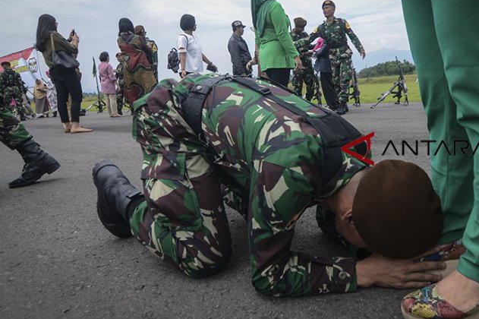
1. Which is closest to the camera between the soldier's black boot at <115, 198> and the batik slip-on shoe at <449, 315>?
batik slip-on shoe
2. How far away from the viewer does the camouflage trousers at <179, 196> sit? Report lengths in feet. No need to be exact. Number only.
5
